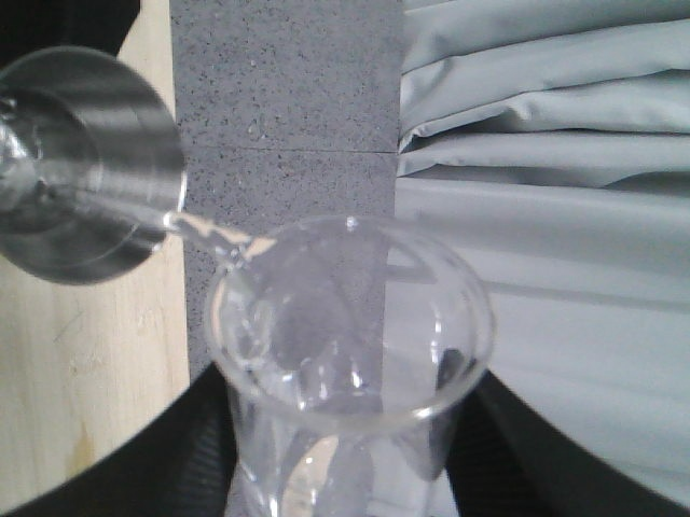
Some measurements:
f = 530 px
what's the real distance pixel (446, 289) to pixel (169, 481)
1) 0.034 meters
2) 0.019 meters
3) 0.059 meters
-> 3
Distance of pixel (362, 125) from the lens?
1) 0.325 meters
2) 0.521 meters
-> 2
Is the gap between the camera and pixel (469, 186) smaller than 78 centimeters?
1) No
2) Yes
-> 2
